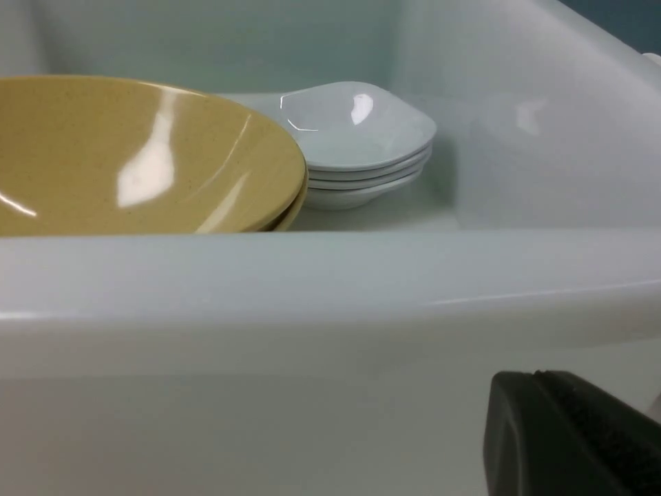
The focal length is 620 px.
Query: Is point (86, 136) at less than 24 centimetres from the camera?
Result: No.
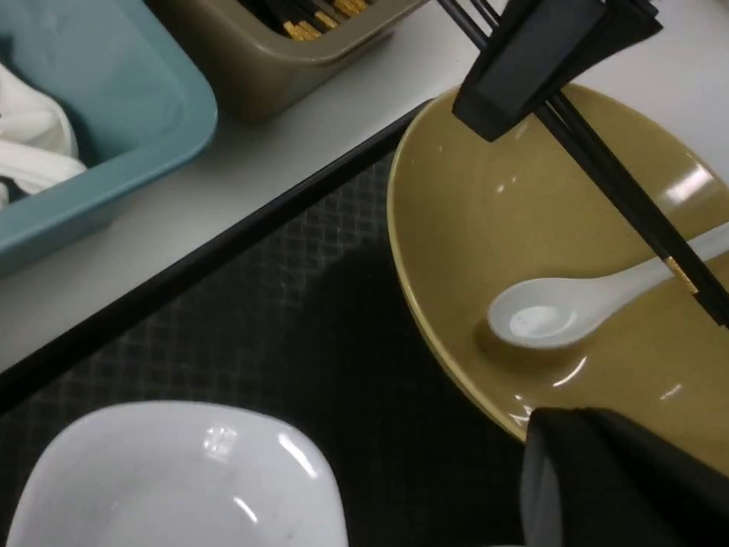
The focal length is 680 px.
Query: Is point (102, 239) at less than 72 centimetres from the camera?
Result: Yes.
